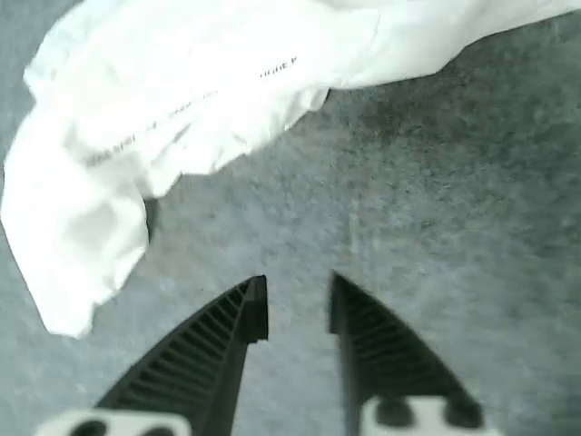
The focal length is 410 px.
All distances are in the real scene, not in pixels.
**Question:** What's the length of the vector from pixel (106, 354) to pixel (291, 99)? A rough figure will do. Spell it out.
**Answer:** eight inches

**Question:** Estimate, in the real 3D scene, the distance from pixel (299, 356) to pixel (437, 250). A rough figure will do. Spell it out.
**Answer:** four inches

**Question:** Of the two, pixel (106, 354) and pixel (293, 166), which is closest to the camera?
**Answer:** pixel (293, 166)

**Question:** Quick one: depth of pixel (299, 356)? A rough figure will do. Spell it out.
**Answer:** nine inches

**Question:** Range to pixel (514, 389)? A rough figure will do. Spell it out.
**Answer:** nine inches

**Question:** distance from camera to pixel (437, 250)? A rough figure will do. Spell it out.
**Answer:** nine inches

